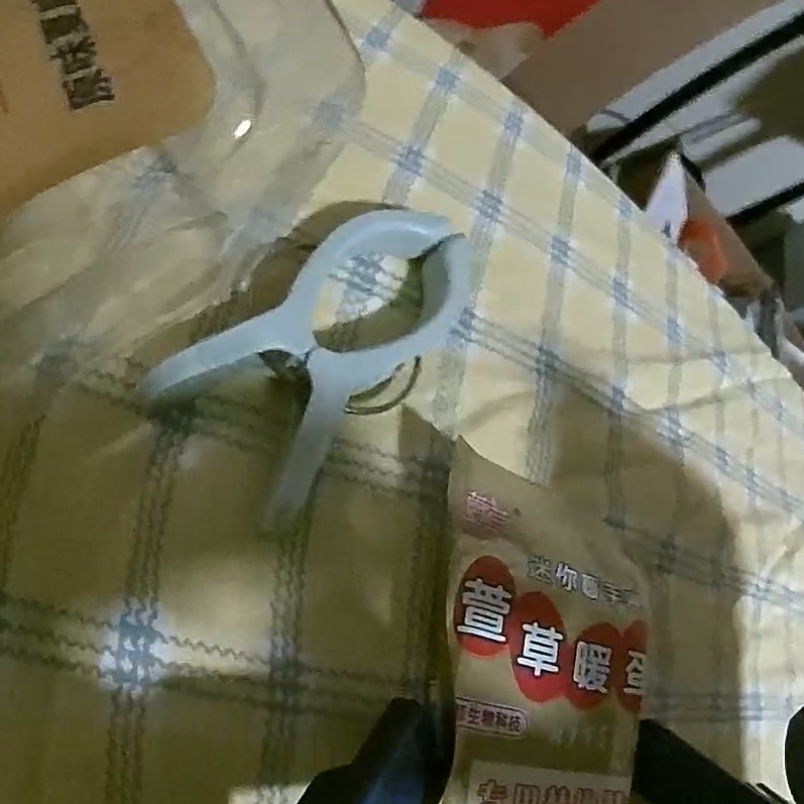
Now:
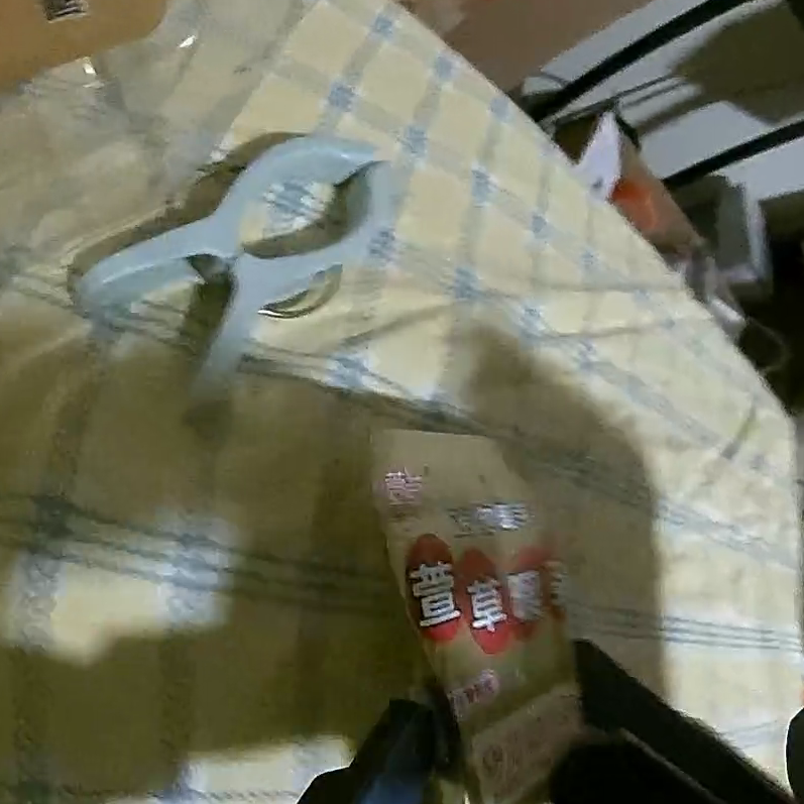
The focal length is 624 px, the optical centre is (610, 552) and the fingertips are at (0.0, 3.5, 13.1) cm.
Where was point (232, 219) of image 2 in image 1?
[304, 307]
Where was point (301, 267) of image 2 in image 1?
[379, 361]
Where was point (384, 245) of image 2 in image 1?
[465, 324]
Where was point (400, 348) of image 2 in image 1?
[486, 441]
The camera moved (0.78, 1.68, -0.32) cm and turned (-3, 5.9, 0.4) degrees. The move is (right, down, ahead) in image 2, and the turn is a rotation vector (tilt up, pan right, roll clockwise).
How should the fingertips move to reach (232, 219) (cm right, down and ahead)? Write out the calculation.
In image 1: (304, 307)
Lens distortion: too large to triangulate
Estimated depth ≈ 9.6 cm
Right of the camera ≈ -7.7 cm
Down from the camera ≈ -6.8 cm
Offset = (right, down, depth) - fingertips = (-7.7, -6.8, 9.6) - (0.0, 3.5, 13.1) = (-7.7, -10.3, -3.5) cm
Between the fingers? no
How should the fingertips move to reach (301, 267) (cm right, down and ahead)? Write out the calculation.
In image 1: (379, 361)
Lens distortion: too large to triangulate
Estimated depth ≈ 11.1 cm
Right of the camera ≈ -6.6 cm
Down from the camera ≈ -6.1 cm
Offset = (right, down, depth) - fingertips = (-6.6, -6.1, 11.1) - (0.0, 3.5, 13.1) = (-6.6, -9.6, -2.0) cm
Between the fingers? no
